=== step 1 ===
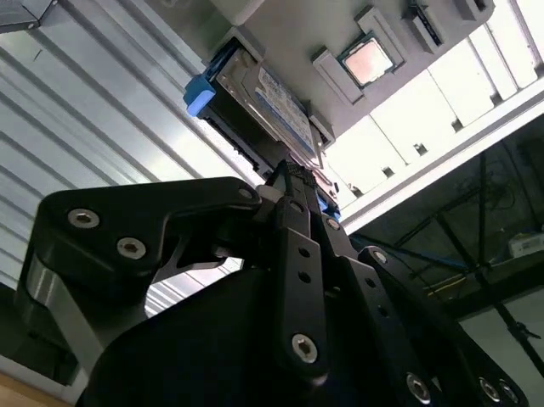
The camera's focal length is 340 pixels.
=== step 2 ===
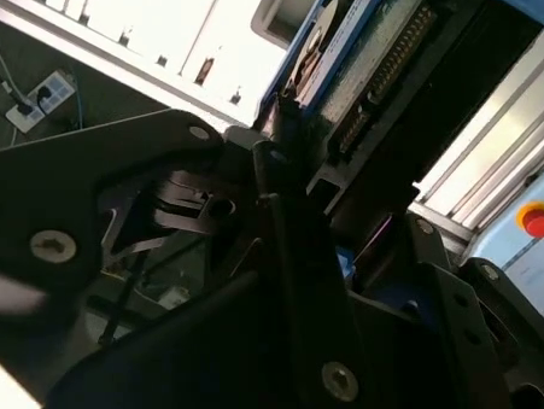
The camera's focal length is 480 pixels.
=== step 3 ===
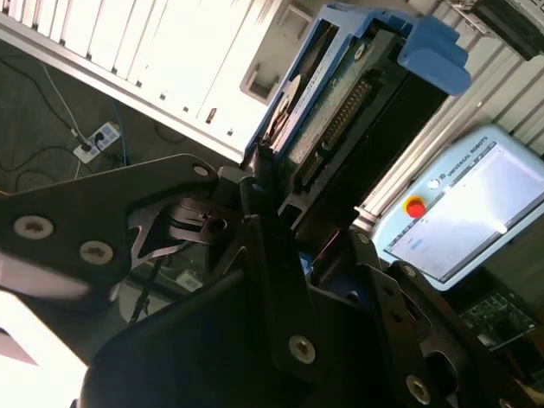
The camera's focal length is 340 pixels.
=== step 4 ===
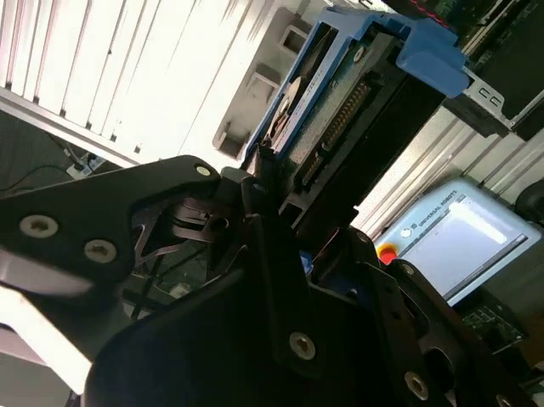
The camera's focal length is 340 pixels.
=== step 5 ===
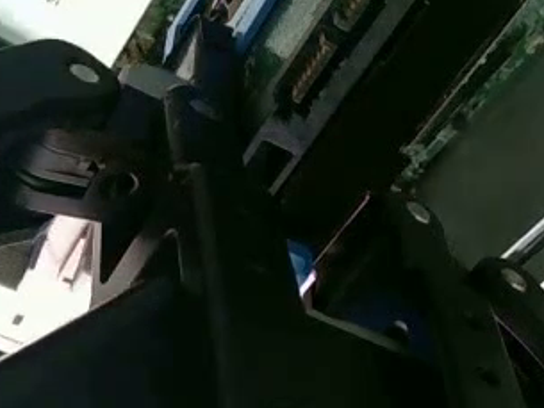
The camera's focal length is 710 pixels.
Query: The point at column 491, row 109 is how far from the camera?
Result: 0.502 metres
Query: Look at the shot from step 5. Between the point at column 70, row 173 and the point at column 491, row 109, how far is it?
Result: 0.440 metres
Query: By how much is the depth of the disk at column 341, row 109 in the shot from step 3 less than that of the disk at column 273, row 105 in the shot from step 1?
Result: 0.110 metres
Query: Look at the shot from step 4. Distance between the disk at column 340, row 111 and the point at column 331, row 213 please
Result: 0.035 metres
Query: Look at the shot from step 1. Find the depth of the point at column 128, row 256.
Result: 0.070 metres
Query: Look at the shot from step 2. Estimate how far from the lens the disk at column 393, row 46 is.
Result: 0.105 metres
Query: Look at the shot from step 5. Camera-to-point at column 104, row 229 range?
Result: 0.110 metres
